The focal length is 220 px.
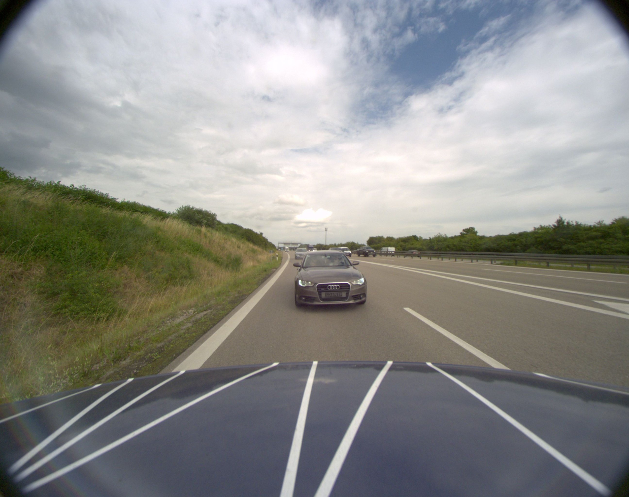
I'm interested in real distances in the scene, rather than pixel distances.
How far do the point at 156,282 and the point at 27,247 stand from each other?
3.56 meters

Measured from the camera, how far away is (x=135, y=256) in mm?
9684

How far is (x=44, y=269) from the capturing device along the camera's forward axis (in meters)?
6.49

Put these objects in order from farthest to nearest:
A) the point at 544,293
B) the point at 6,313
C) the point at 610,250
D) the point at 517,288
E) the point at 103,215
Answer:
1. the point at 610,250
2. the point at 103,215
3. the point at 517,288
4. the point at 544,293
5. the point at 6,313

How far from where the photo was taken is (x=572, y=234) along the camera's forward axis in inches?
1129

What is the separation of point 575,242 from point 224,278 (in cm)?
4183

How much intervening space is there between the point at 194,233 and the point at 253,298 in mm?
16696

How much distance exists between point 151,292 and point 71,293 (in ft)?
10.0

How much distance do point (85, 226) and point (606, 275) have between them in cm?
2502

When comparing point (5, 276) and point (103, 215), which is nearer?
point (5, 276)

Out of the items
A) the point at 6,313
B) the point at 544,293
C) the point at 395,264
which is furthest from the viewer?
the point at 395,264

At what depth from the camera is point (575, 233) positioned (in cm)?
2849

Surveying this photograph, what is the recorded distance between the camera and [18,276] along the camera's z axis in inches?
227

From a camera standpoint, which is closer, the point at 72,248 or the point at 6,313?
the point at 6,313

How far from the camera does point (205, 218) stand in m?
48.1

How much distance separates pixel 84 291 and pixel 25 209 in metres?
5.93

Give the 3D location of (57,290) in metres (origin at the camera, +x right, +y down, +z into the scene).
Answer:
(-6.70, 1.02, 5.72)

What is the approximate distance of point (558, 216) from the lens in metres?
30.5

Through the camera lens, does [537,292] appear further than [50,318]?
Yes

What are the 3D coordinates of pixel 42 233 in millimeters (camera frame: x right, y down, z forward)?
(-9343, -595, 7561)

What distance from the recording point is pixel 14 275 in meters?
5.72

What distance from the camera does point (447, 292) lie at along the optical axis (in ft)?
25.8

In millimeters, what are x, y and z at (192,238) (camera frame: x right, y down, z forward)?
(-11381, -1157, 20335)
